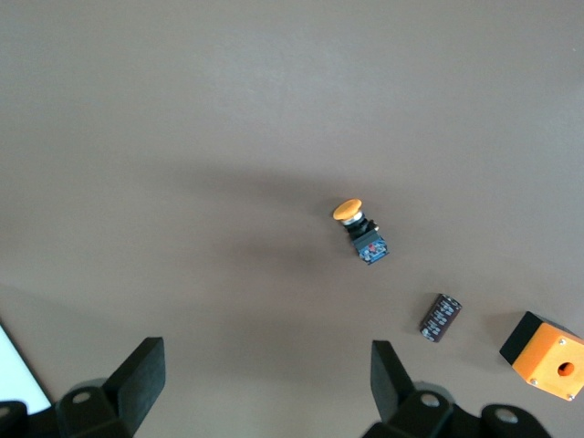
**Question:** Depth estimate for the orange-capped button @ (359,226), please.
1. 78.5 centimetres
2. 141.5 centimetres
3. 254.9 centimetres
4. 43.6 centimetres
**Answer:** 4. 43.6 centimetres

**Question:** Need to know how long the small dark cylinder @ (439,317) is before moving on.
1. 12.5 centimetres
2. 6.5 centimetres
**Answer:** 2. 6.5 centimetres

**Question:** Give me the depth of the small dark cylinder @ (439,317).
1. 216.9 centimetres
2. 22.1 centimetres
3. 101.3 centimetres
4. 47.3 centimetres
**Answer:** 4. 47.3 centimetres

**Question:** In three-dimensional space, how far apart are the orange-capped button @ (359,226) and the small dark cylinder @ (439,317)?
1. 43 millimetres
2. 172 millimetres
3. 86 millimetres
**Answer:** 2. 172 millimetres

